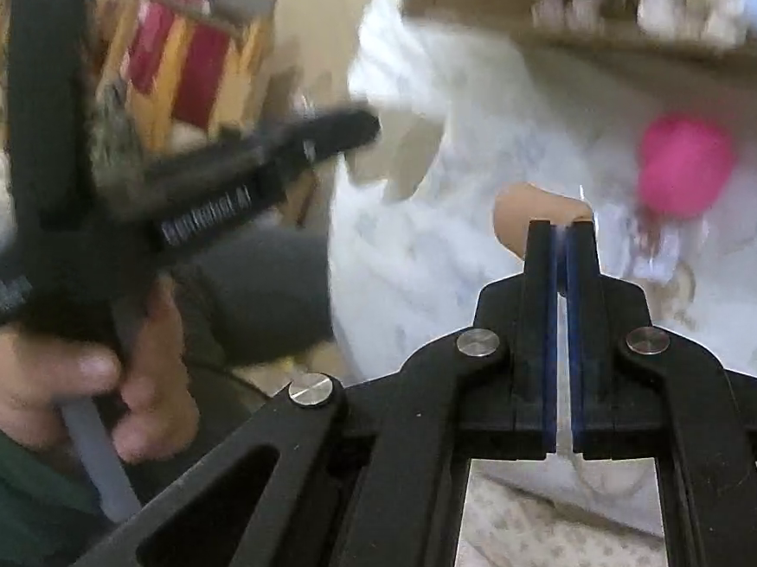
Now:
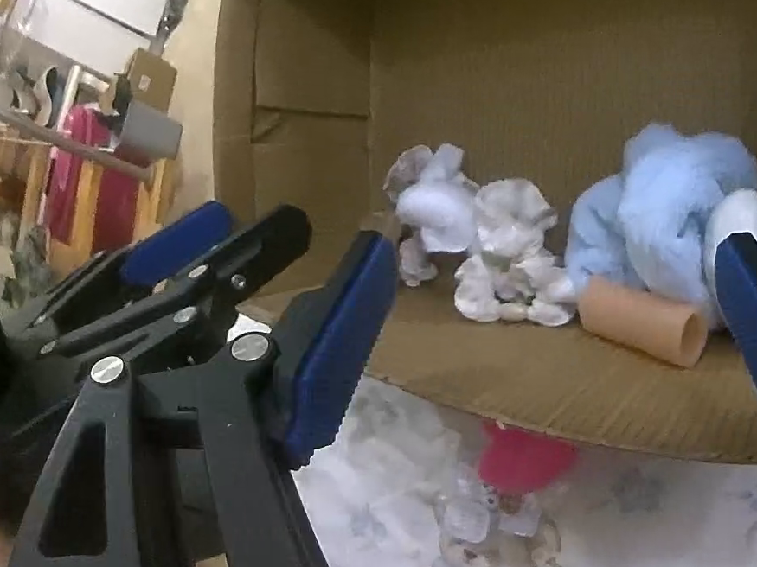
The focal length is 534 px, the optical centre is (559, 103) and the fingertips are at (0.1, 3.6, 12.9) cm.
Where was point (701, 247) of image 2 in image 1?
out of view
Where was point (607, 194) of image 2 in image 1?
out of view
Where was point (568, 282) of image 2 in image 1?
[742, 1]
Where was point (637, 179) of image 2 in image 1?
out of view
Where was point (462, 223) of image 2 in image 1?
out of view
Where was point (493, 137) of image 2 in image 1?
out of view
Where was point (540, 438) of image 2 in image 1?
[704, 124]
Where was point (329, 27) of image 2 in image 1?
out of view
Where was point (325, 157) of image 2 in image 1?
out of view
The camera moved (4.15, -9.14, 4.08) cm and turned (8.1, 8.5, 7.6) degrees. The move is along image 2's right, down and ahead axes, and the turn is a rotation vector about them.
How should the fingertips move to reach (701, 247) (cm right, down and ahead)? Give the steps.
Match in image 1: out of view, so can't triangulate
Estimated depth ≈ 15.7 cm
Right of the camera ≈ 4.4 cm
Down from the camera ≈ 4.5 cm
From the fingertips = (right, down, depth) - fingertips = (4.4, 4.5, 15.7) - (0.1, 3.6, 12.9) = (4.3, 0.9, 2.8) cm
Would closing now pinch that exact spot? no
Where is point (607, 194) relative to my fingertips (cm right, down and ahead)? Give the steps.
Match in image 1: out of view, so can't triangulate
Estimated depth ≈ 20.9 cm
Right of the camera = (x - centre x) × depth / focal length = (607 - 559) × 20.9 / 534 = 1.9 cm
Down from the camera = (y - centre y) × depth / focal length = (194 - 103) × 20.9 / 534 = 3.6 cm
From the fingertips = (right, down, depth) - fingertips = (1.9, 3.6, 20.9) - (0.1, 3.6, 12.9) = (1.8, 0.0, 8.0) cm
Would closing now pinch that exact spot? no
